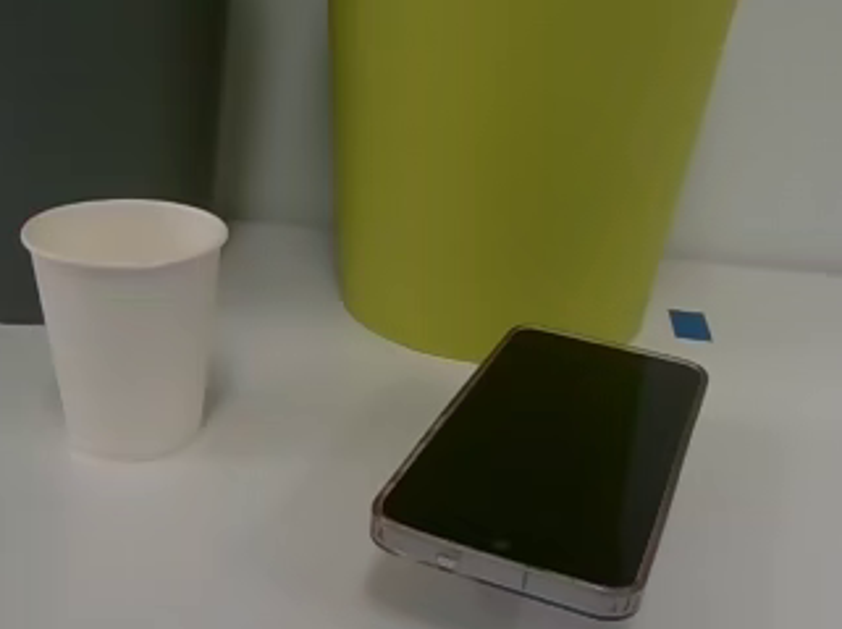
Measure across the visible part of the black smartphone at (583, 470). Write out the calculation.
Physical size ~ 7.8 cm
Opposite edges: (435, 424), (670, 498)
Size in the image = sqrt((670 - 435)**2 + (498 - 424)**2) = 246 px
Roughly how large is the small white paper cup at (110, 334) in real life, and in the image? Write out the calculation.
Physical size ~ 9.9 cm
Opposite edges: (94, 455), (129, 201)
Size in the image = sqrt((129 - 94)**2 + (455 - 201)**2) = 256 px
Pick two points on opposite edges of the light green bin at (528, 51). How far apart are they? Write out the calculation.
Physical size ~ 16.5 cm
Opposite edges: (334, 76), (712, 76)
Size in the image = 712 - 334 = 378 px
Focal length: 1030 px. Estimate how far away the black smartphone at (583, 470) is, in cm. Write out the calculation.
Distance from the camera = focal length * physical size / size in the image = 1030 * 7.8 / 246 = 32.7 cm
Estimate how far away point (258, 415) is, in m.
0.426
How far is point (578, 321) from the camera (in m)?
0.484
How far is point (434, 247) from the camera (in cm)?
46.1
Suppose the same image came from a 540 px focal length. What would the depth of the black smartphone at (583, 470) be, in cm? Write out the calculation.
Distance from the camera = focal length * physical size / size in the image = 540 * 7.8 / 246 = 17.1 cm
